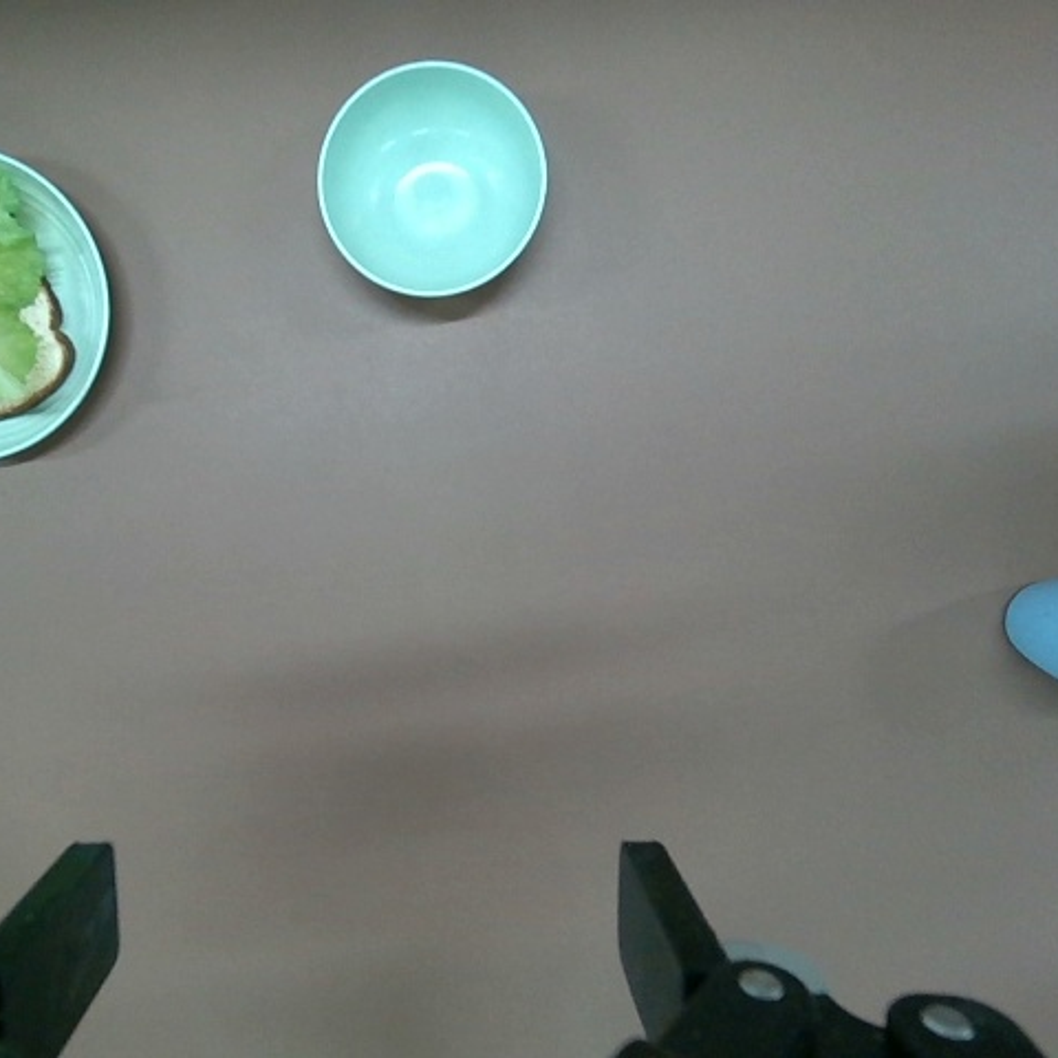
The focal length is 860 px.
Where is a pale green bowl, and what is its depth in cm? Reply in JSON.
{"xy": [433, 170], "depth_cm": 53.2}
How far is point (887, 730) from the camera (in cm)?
57.3
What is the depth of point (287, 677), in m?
0.58
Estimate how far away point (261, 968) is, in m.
0.60
